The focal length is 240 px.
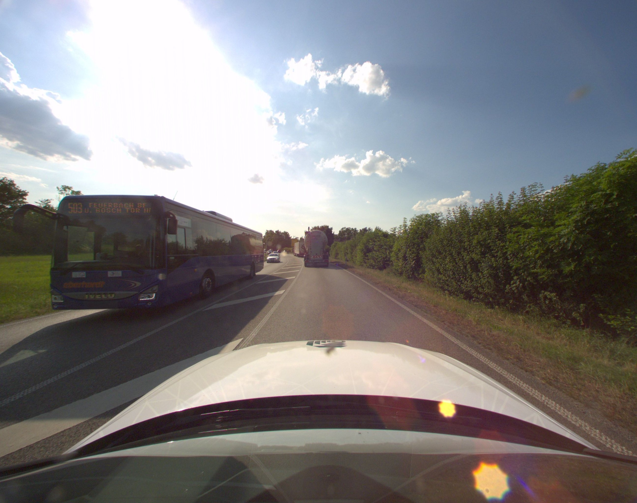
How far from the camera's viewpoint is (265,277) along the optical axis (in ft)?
49.5

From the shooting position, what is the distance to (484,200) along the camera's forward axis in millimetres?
8216

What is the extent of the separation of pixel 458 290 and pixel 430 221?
19.1 feet

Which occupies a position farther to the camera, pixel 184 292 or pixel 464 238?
pixel 464 238

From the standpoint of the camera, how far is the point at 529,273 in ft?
18.6

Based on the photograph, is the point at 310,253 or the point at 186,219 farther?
the point at 310,253

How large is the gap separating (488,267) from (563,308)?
2.01 meters

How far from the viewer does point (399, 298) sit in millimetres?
7533

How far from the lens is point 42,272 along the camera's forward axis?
18.6 meters

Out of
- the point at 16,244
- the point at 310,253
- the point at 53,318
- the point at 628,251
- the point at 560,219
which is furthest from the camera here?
the point at 16,244

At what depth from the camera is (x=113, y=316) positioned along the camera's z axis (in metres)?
5.90

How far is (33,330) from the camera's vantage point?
4852 millimetres

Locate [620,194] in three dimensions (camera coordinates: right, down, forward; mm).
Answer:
(5210, -968, 4180)

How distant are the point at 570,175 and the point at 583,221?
2.16 m

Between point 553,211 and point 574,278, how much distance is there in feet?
4.73

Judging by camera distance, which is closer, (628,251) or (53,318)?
(628,251)

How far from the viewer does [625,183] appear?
422cm

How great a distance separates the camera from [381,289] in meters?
9.49

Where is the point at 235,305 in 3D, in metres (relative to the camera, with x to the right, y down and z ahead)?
(-2.55, 1.59, 6.93)

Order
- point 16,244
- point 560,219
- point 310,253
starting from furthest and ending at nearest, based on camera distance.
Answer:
point 16,244, point 310,253, point 560,219

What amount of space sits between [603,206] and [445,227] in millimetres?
4607

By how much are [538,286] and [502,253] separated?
1.10 meters

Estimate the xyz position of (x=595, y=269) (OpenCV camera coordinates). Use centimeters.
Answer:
(484, 34, 424)
